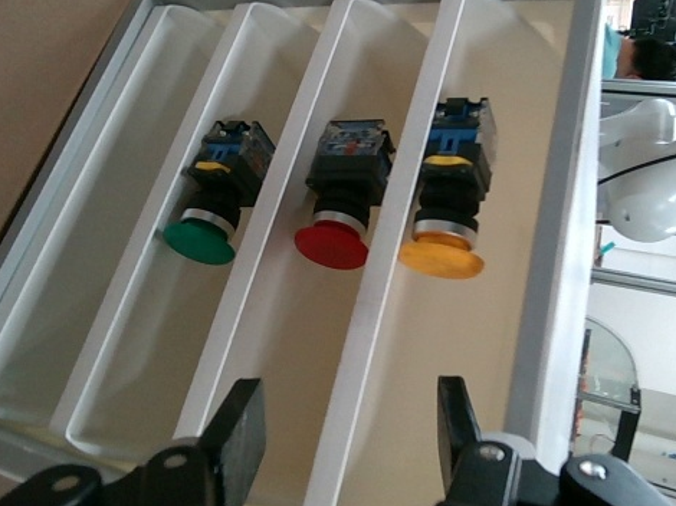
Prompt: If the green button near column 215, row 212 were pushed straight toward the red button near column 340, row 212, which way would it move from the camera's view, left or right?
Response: Right.

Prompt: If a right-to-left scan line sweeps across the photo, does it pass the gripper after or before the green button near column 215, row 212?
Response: Before.

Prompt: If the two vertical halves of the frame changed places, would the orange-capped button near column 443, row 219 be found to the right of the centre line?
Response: No.

